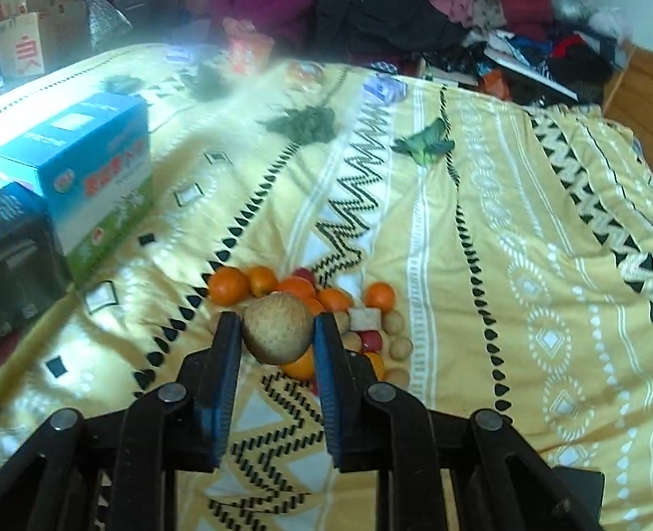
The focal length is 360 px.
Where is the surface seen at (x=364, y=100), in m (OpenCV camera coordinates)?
(0.110, -0.426, 0.862)

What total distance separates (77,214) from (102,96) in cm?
15.5

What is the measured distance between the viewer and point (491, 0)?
3.177ft

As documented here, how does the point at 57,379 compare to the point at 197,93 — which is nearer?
the point at 57,379

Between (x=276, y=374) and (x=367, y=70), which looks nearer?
(x=276, y=374)

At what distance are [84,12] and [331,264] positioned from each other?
1.929 m

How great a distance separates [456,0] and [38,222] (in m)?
1.448

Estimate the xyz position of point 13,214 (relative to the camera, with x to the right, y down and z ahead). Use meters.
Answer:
(-0.231, -0.034, 0.190)

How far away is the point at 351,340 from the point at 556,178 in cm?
68.3

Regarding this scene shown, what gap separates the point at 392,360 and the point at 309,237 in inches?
6.80

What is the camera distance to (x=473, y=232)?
19.57 inches

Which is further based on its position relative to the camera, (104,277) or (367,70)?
(367,70)

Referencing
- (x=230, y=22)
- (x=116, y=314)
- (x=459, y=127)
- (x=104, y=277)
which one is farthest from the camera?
(x=230, y=22)

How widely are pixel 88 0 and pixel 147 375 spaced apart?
203.3 centimetres

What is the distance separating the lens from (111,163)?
302mm

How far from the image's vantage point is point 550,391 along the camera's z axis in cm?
30.7

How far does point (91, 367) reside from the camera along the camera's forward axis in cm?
24.4

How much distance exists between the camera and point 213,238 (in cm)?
39.0

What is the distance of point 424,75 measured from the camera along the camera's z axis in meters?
1.170

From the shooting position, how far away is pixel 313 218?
43.7 centimetres

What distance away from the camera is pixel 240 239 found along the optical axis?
1.300 ft

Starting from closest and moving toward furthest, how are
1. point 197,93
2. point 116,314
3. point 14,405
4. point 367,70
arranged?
point 14,405
point 116,314
point 197,93
point 367,70

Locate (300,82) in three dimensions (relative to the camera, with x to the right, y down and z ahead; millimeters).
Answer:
(-53, -461, 819)
